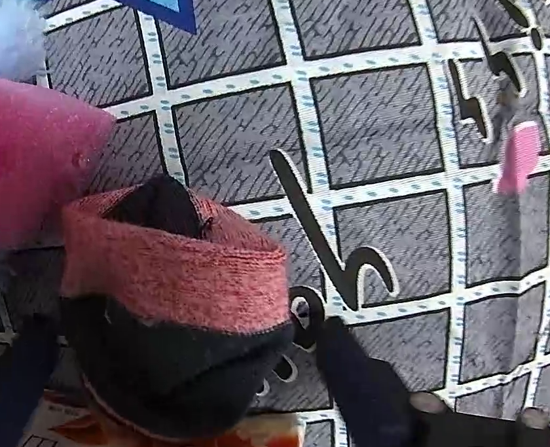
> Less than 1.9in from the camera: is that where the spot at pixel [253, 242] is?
No.
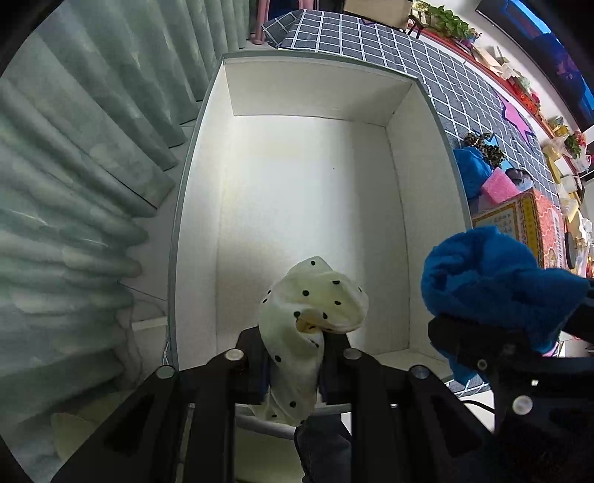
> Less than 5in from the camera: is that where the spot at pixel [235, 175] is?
No.
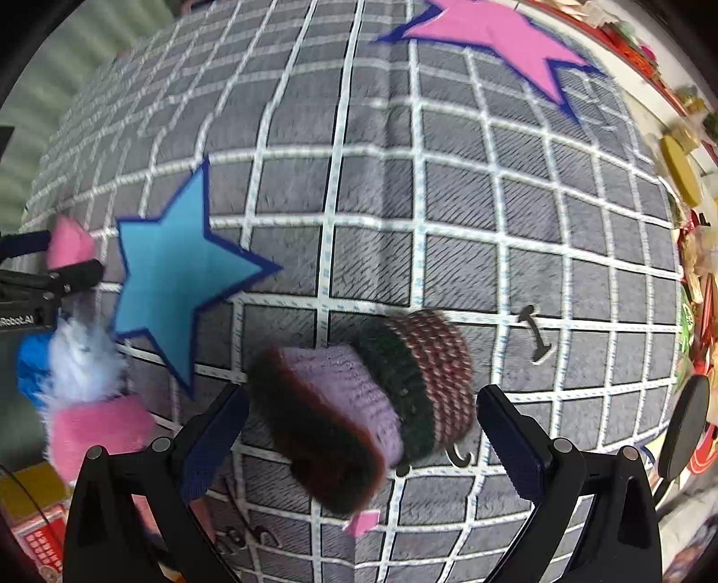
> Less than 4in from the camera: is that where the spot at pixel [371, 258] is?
No.
